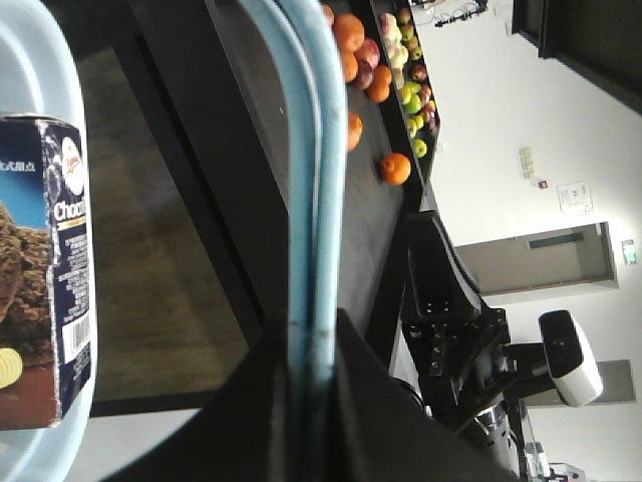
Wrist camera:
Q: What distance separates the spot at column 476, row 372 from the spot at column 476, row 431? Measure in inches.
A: about 1.7in
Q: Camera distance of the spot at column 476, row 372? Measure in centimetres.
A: about 33.8cm
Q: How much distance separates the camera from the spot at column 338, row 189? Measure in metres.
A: about 0.093m
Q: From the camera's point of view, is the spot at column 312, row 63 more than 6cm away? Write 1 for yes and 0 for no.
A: 1
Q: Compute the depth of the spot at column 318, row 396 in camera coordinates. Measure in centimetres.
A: about 8.8cm
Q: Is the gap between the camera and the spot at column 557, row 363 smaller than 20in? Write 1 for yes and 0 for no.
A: 1
